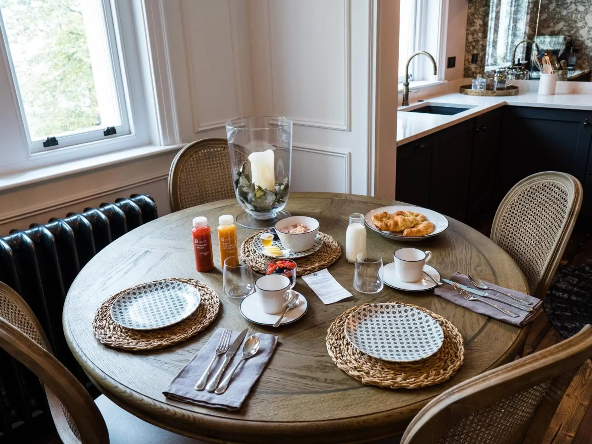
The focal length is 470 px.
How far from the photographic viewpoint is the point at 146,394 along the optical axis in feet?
2.88

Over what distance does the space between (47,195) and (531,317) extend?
1.76 meters

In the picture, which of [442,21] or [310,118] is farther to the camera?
[442,21]

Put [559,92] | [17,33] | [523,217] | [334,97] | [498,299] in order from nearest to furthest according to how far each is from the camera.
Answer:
[498,299]
[523,217]
[17,33]
[334,97]
[559,92]

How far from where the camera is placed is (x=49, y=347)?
1.09 metres

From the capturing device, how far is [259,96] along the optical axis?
2.62 metres

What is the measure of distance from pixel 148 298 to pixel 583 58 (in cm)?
390

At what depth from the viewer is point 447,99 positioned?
11.9ft

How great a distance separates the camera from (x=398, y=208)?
161 centimetres

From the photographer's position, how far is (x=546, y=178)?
1.45m

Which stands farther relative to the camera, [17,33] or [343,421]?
[17,33]

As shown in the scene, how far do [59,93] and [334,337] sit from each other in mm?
1666

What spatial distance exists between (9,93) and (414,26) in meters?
2.93

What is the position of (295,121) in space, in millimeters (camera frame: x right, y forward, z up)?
(0, 2508, 531)

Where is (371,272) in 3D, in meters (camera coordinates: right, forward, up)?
(0.19, 1.18, -0.13)

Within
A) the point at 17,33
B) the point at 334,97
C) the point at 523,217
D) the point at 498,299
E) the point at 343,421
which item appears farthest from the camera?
the point at 334,97

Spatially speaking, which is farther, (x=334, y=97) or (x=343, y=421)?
(x=334, y=97)

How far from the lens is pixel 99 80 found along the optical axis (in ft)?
7.01

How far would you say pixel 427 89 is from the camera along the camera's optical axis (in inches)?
144

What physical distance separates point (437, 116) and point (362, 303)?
7.21 ft

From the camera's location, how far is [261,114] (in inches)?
104

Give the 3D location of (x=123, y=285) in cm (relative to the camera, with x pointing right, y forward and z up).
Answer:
(-45, 125, -17)

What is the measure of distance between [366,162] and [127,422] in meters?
1.57
